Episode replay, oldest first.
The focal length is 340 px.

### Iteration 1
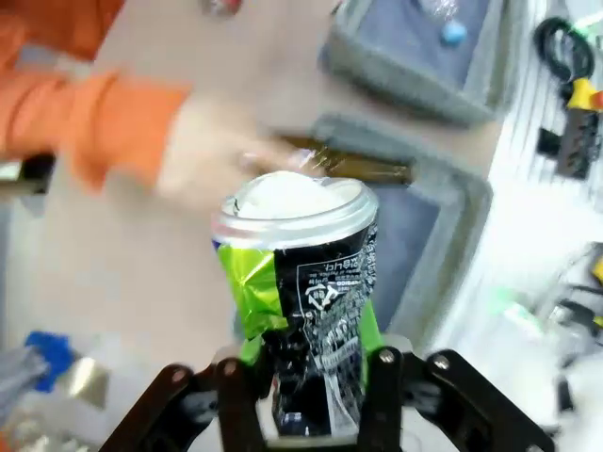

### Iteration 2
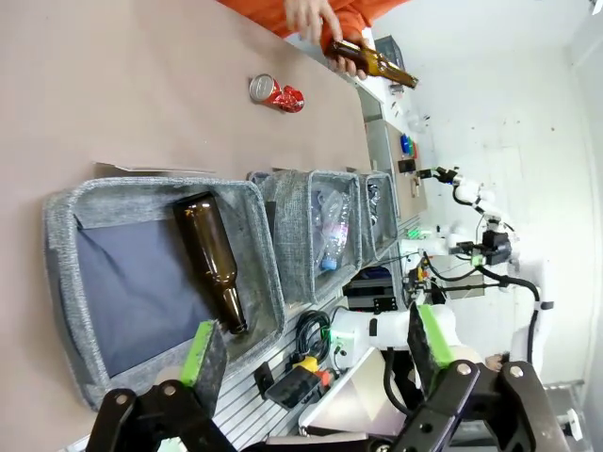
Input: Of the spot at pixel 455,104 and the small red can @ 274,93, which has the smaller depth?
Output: small red can @ 274,93
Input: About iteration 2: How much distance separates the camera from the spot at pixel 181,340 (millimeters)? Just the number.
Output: 397
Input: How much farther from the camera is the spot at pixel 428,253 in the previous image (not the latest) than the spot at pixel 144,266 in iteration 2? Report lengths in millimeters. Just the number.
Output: 56
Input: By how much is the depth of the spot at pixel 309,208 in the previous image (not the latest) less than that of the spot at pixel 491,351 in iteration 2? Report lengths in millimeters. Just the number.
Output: 3255
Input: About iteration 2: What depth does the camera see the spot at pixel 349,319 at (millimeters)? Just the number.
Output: 1050
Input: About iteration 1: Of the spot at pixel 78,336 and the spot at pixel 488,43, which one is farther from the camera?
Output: spot at pixel 78,336
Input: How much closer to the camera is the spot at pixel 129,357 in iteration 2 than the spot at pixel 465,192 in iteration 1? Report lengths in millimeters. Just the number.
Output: 54
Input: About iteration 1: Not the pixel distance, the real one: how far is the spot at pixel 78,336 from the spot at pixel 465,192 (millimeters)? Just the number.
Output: 604
